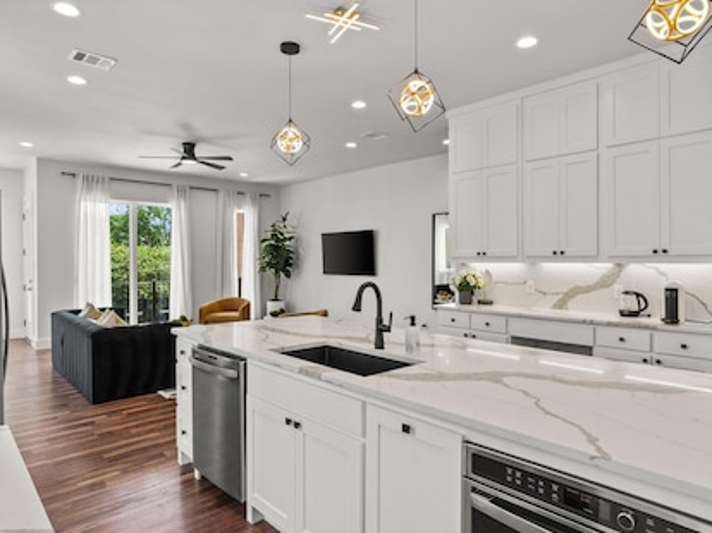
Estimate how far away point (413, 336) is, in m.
2.350
